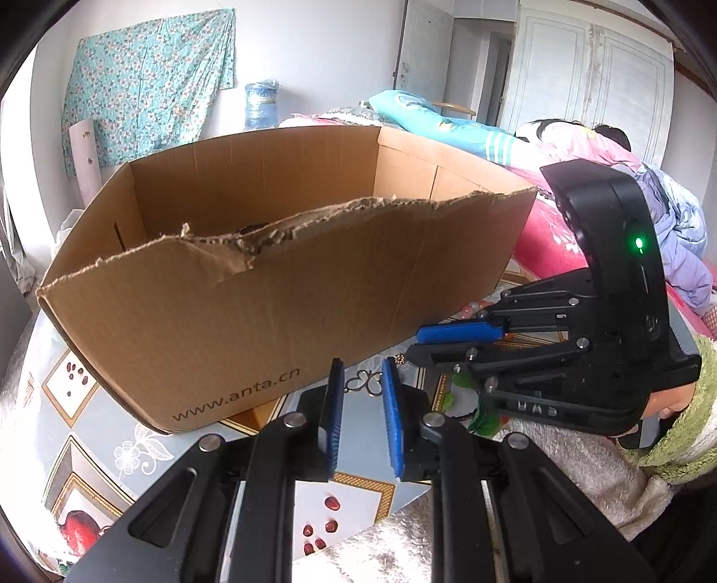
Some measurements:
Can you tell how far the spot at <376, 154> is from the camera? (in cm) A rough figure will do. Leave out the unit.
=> 32
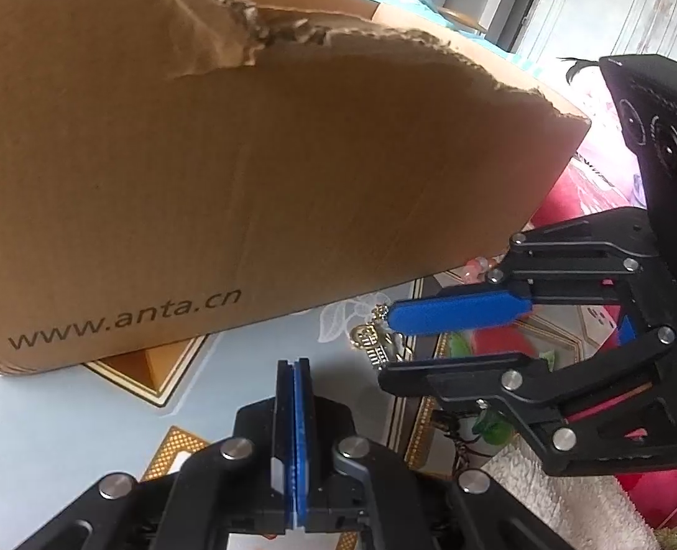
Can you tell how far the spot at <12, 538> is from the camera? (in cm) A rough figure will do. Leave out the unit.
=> 5
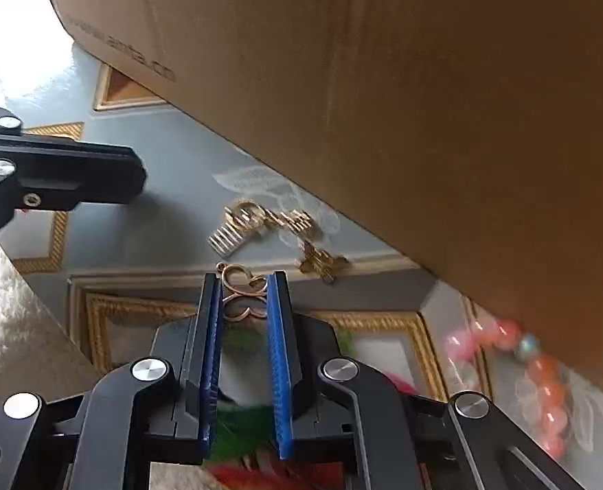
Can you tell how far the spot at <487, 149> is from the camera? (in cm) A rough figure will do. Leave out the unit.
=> 8
